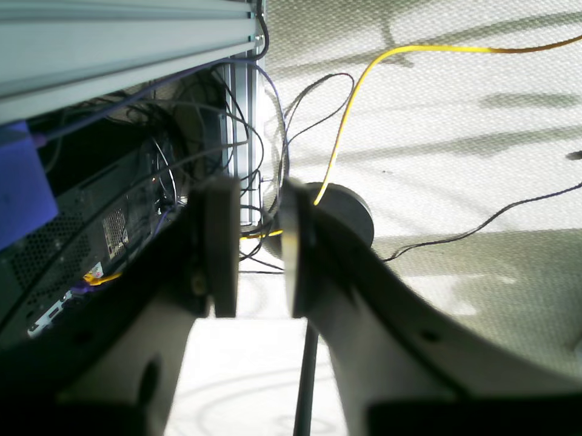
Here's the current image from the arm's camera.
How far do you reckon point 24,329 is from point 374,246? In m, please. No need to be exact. about 0.65 m
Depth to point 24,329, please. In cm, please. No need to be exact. about 39 cm
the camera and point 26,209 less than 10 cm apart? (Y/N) N
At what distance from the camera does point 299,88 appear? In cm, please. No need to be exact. about 61 cm
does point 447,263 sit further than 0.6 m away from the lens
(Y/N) Y
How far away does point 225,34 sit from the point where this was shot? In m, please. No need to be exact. about 0.41 m
